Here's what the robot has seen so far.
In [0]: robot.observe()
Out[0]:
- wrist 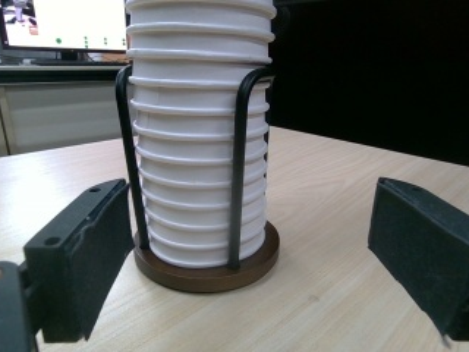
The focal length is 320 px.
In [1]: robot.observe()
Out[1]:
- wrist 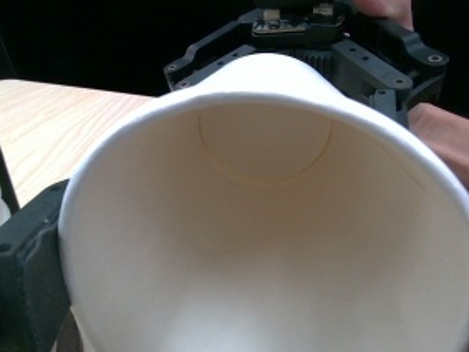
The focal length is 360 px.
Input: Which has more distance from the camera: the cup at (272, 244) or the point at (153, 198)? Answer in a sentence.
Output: Depth comparison of the point at (153, 198) and the cup at (272, 244): the farther is the cup at (272, 244).
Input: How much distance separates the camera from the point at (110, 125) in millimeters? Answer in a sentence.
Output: The point at (110, 125) has a depth from the camera of 446 mm.
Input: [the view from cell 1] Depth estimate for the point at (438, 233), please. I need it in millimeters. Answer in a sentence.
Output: The picture puts the point at (438, 233) at a depth of 74 mm.
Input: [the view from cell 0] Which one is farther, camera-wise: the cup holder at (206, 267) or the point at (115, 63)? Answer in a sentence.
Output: Looking at the cup holder at (206, 267) and the point at (115, 63), the one further back is the point at (115, 63).
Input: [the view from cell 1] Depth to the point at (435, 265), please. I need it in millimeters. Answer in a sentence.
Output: Measured from the camera, the point at (435, 265) is 76 mm away.
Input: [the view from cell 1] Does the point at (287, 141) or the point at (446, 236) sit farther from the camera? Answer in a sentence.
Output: Between the point at (287, 141) and the point at (446, 236), the greater distance from the camera belongs to the point at (287, 141).
